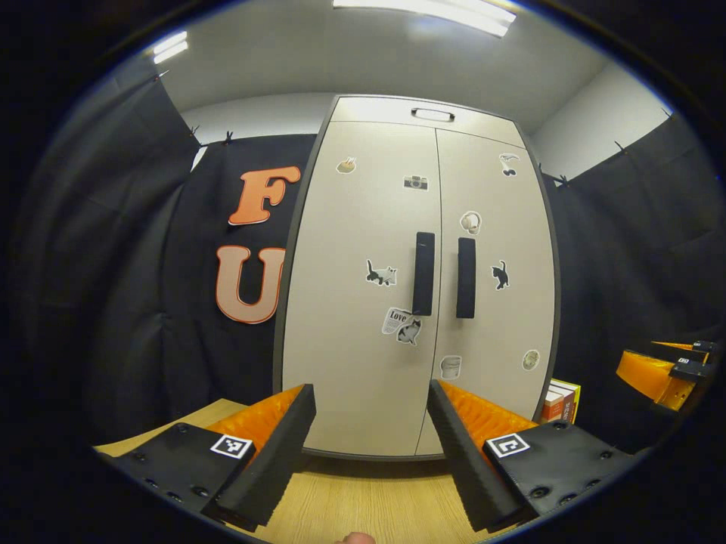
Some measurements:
What's the depth of the spot at (449, 103) in this frame? Measure in inches. 19.7
How far does the camera sit from the dark vertical handle at (423, 273)? Measure in inches. 14.3
Camera-to-spot at (474, 303) range? Measure in inches. 13.8
what is distance of the spot at (503, 289) to the camera
Measure in inches. 14.8
The spot at (241, 261) further away than the spot at (389, 171)? yes
Compared with the spot at (324, 278), is the spot at (473, 119) closer to the camera? no
How long would a straight line from the dark vertical handle at (423, 273) to the spot at (503, 289) be? Measure in inches. 6.3
